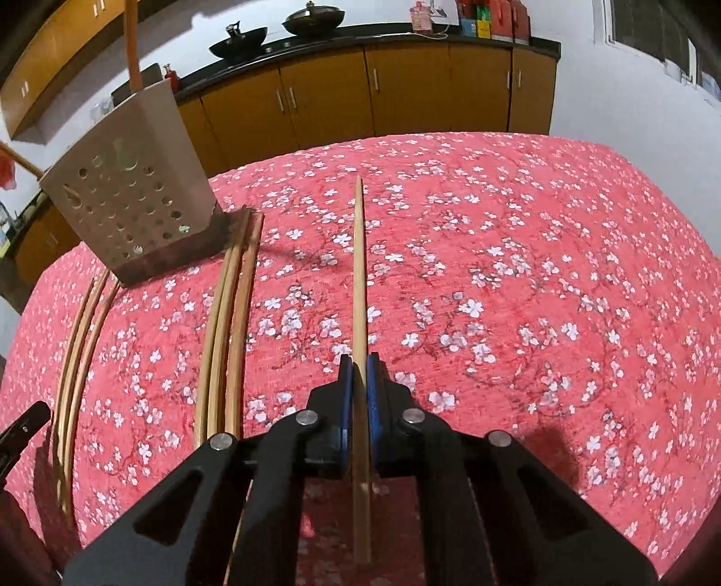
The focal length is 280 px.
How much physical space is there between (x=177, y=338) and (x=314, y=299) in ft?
0.32

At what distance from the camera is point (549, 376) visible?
111 mm

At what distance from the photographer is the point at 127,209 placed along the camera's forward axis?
0.15 m

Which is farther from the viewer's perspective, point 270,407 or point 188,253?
point 188,253

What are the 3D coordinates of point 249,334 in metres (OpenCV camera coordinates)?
(-0.064, 0.024, 0.151)

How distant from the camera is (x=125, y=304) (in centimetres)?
18.6

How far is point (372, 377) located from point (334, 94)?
4.296 feet

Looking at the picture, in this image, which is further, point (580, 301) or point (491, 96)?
point (491, 96)

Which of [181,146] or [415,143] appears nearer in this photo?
[181,146]

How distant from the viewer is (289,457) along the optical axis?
0.195 ft

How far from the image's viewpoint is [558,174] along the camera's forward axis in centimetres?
23.1

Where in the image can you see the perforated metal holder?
[131,203]

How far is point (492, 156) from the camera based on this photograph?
0.26 meters

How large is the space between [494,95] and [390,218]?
1.50 metres

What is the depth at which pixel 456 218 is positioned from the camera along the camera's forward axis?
0.633ft

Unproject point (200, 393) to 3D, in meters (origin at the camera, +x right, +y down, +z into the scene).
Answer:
(-0.086, 0.054, 0.126)

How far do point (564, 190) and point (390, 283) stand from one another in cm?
21.7

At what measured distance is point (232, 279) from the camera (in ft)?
0.58

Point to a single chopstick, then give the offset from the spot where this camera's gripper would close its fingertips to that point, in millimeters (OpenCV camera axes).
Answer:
(358, 271), offset (-2, -49, 37)
